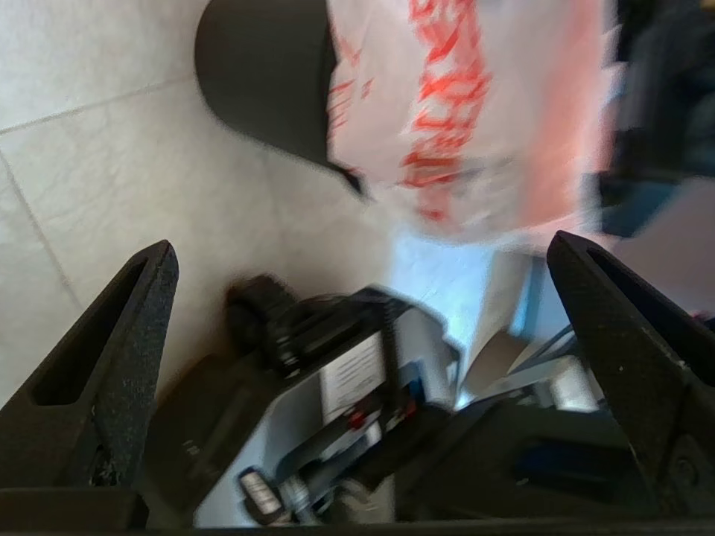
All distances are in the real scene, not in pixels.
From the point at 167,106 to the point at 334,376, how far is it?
1.180 ft

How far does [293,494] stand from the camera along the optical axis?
62.1 centimetres

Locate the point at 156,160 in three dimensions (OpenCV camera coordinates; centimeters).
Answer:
(-23.6, -12.6, 55.0)

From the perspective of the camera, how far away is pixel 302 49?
392mm

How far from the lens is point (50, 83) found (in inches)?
17.79

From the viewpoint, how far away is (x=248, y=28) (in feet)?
1.49

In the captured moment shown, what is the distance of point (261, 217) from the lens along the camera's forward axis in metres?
0.69

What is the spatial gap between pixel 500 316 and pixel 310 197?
0.82m

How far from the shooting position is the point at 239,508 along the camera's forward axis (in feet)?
1.57

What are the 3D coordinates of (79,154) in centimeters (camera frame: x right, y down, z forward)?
(-29.4, -12.0, 49.1)

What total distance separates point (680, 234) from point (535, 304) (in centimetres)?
42.8

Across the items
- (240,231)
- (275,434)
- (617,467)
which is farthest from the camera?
(240,231)

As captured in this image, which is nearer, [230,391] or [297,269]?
[230,391]

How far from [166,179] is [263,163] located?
14.0cm

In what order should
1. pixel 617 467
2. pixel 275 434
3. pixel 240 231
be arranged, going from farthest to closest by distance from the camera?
pixel 240 231 → pixel 275 434 → pixel 617 467

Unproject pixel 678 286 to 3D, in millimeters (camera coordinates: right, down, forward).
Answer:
(721, 42, 1145)

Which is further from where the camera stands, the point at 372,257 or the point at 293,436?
the point at 372,257

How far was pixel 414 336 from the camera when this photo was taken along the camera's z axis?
2.072 ft

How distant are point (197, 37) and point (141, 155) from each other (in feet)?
0.48

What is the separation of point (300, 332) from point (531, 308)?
1056 millimetres

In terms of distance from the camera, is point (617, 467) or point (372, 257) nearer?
point (617, 467)

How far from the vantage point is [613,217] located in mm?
197

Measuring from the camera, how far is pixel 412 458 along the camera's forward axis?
48.1 cm
